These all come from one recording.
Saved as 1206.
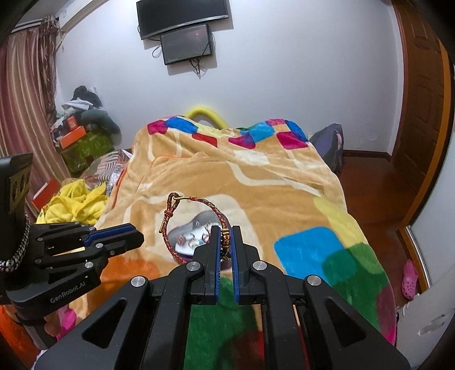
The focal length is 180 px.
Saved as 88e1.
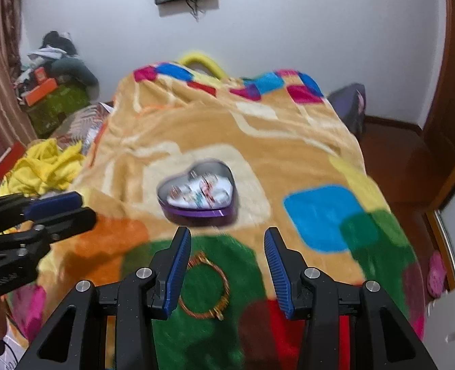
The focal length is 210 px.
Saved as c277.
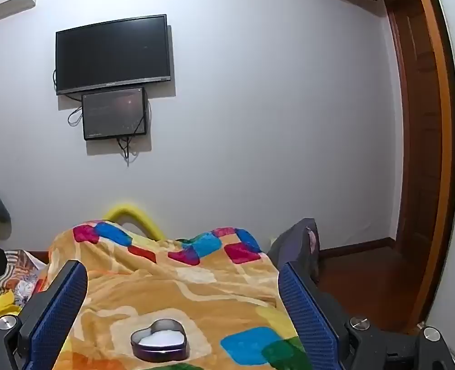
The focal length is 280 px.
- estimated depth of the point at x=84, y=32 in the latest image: 1.393m
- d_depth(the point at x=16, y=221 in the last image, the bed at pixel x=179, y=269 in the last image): 0.667m
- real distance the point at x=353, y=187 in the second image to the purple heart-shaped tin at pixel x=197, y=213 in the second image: 0.218m
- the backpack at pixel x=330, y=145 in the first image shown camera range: 1.148m
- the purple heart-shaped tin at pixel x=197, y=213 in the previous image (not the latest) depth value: 0.226m
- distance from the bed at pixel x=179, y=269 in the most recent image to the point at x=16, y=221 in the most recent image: 1.482m
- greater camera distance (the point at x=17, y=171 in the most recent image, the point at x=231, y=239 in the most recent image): the point at x=17, y=171 in the most recent image
